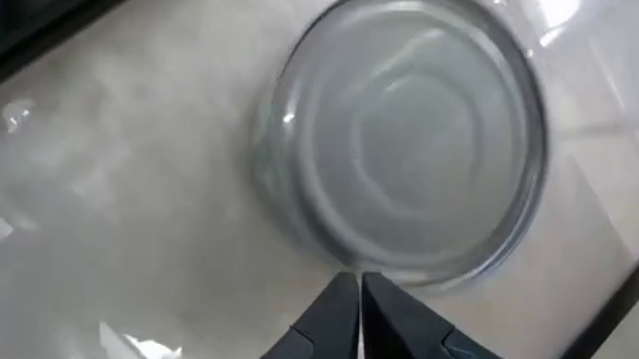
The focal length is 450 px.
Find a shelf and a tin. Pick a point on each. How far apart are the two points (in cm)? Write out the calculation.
Shelf: at (192, 195), depth ≈ 13.5 cm
Tin: at (405, 132), depth ≈ 14.9 cm
Difference across the image ≈ 7.1 cm
Depth difference = 14.9 - 13.5 = 1.4 cm
Distance = sqrt(difference across the image^2 + depth difference^2) = sqrt(7.1^2 + 1.4^2) = 7.2 cm
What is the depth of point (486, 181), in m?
0.16
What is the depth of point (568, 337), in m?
0.18
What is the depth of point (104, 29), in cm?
12.7
